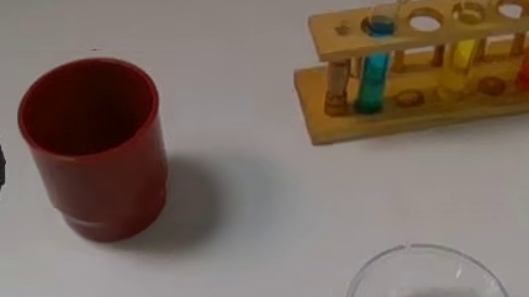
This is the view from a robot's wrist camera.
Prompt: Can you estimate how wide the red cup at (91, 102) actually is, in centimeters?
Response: 7.2 cm.

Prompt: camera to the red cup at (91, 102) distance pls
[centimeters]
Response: 50.2 cm.

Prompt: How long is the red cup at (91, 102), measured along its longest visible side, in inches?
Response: 4.4 in.

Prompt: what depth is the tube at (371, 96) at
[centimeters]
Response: 53.7 cm.

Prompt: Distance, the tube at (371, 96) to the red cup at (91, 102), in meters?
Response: 0.185 m.

